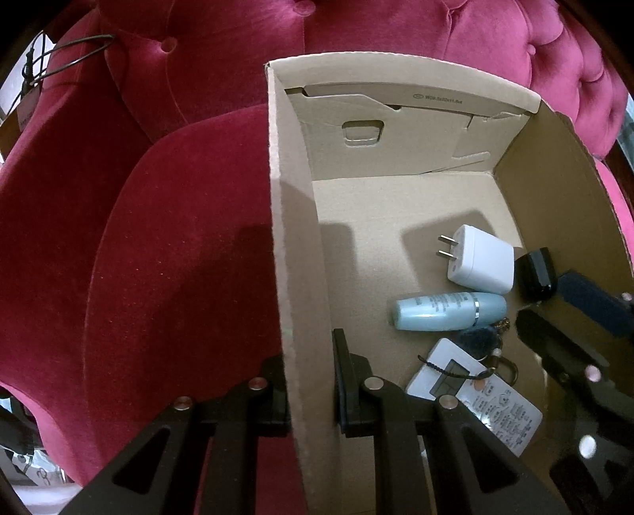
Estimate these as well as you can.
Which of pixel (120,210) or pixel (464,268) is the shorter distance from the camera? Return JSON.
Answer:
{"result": "pixel (464,268)"}
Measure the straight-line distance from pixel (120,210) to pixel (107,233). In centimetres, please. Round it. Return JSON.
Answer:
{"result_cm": 4}
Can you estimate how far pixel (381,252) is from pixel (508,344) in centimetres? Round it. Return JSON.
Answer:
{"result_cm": 14}
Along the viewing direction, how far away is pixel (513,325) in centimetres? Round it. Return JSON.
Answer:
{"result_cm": 15}
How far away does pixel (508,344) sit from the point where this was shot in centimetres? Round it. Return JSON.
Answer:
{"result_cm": 14}
